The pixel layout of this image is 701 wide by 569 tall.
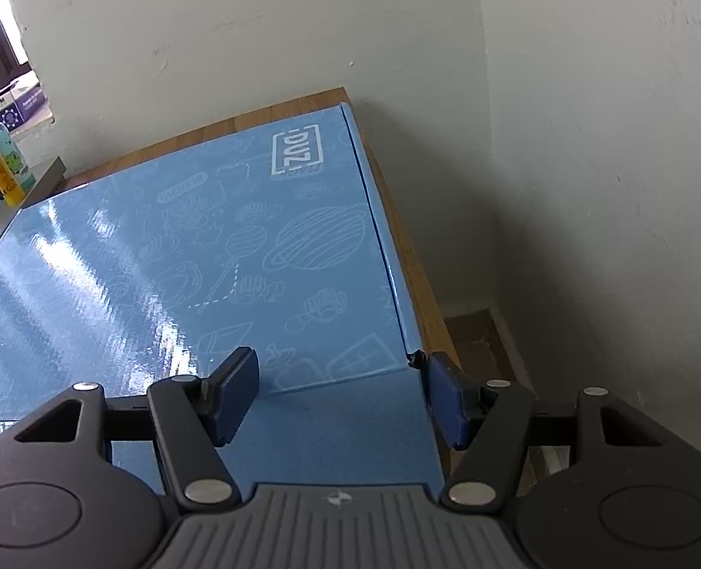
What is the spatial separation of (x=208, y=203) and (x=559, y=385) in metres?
0.503

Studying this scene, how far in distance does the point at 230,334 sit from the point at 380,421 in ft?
0.249

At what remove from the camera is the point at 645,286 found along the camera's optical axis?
0.986 feet

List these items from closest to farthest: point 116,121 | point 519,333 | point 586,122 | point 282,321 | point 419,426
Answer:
point 419,426 < point 282,321 < point 586,122 < point 116,121 < point 519,333

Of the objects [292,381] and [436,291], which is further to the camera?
[436,291]

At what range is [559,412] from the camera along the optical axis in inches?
3.35

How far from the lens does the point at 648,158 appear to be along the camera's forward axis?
0.255m

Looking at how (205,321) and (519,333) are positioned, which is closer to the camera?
(205,321)

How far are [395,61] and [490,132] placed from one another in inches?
6.71

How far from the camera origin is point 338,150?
28.0 centimetres

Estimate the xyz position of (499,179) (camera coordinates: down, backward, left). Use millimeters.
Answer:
(-147, -603, -212)

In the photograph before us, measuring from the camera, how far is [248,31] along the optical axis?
1.484 ft

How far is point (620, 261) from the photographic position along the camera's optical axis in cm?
33.3

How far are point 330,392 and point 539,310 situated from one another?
494mm

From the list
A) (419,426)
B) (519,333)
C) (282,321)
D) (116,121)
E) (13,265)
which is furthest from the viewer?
(519,333)

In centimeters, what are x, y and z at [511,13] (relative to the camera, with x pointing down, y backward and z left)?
(-28.0, -38.7, -17.0)

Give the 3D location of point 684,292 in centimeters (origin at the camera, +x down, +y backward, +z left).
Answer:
(1.0, -24.9, -23.0)

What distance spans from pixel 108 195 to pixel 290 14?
0.297m

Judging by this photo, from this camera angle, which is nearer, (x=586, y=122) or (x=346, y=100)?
(x=586, y=122)

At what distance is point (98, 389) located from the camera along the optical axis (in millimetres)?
84

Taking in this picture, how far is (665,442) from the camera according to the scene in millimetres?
65

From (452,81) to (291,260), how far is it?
42.1 centimetres

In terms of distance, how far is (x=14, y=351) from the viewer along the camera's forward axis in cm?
20.8
